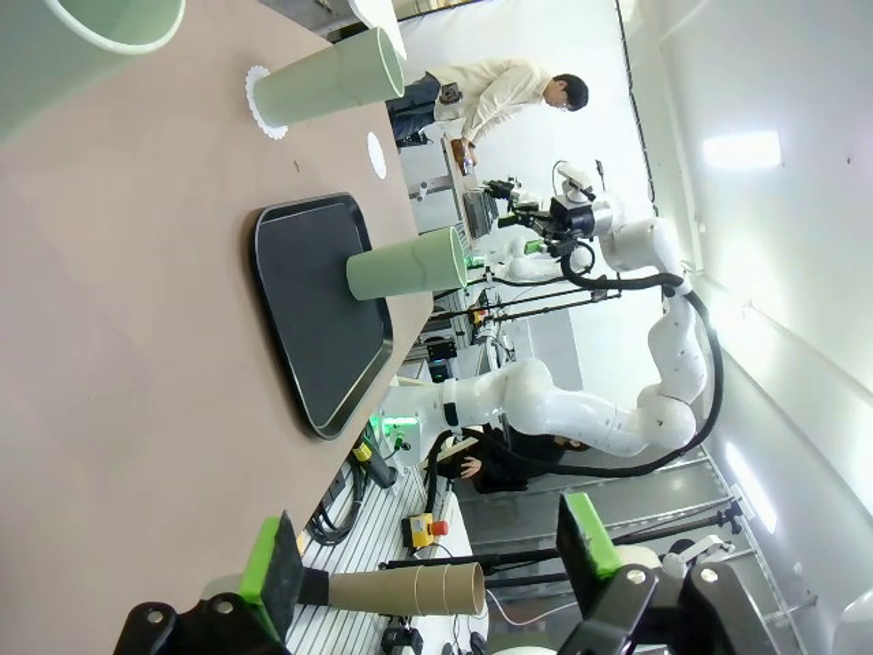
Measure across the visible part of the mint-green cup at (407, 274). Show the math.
Real span ≈ 6.7 cm
Opposite edges: (402, 243), (410, 292)
Apparent span = √((410 - 402)² + (292 - 243)²) = 50 px
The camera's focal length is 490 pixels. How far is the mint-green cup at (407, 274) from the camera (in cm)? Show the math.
Distance = focal length · real span / apparent span = 490 · 6.7 / 50 = 65.7 cm
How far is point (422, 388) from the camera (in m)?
1.113
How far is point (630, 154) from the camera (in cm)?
338.6
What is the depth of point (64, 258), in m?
0.241
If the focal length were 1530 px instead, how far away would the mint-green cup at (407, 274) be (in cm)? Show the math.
Distance = focal length · real span / apparent span = 1530 · 6.7 / 50 = 205.0 cm
